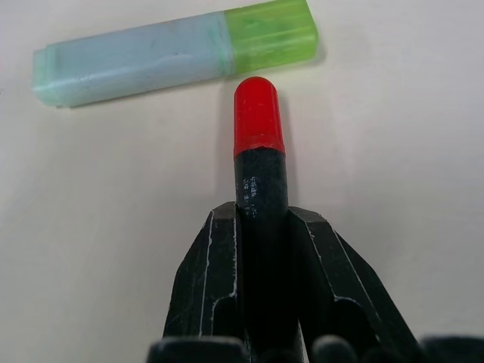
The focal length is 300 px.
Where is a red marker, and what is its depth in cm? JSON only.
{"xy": [257, 122], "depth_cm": 10.2}
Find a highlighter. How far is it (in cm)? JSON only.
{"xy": [167, 53], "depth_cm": 11.8}
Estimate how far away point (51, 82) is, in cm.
11.9
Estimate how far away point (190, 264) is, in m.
0.067
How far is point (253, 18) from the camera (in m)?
0.121
